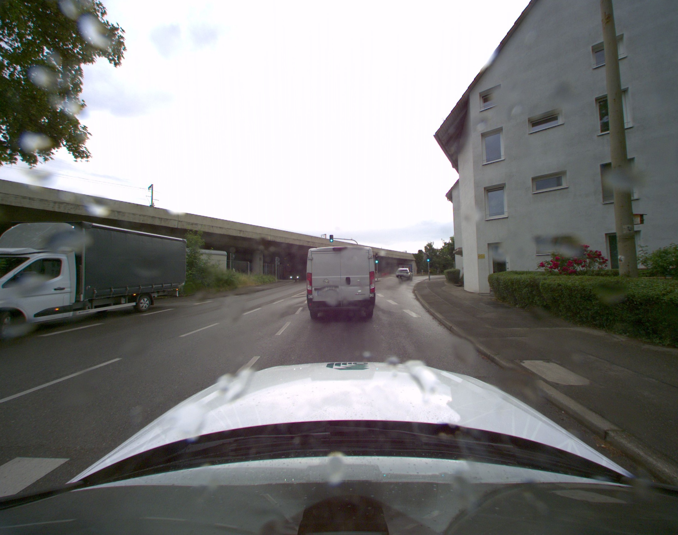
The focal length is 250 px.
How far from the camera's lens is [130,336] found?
20.5 ft

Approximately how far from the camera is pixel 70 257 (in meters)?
7.81

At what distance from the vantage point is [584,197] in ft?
33.5

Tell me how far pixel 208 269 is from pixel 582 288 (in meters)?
19.7

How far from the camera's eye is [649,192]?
9172mm

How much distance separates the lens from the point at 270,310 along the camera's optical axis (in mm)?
9758

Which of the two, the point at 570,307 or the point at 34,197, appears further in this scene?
the point at 34,197

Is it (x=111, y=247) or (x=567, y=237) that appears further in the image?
(x=567, y=237)

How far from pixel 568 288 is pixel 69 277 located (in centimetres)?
1364

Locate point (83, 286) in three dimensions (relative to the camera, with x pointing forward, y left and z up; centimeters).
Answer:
(797, 818, -63)

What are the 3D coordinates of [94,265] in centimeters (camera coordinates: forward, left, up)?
(838, 825, 1)

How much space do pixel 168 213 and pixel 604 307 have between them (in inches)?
1249

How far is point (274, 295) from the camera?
16.3 metres

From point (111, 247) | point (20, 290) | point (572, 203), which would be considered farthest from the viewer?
point (572, 203)

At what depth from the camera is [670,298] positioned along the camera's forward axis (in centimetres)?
384

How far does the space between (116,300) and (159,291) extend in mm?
2095

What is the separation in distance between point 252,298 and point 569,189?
634 inches

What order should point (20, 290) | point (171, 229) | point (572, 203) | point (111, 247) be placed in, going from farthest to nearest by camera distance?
point (171, 229)
point (572, 203)
point (111, 247)
point (20, 290)

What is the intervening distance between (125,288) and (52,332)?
259cm

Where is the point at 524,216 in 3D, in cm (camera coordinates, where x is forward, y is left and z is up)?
(1136, -810, 220)

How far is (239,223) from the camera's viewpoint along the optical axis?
31849mm

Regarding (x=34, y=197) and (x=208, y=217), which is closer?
(x=34, y=197)

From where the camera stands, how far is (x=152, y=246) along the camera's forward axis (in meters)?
10.8
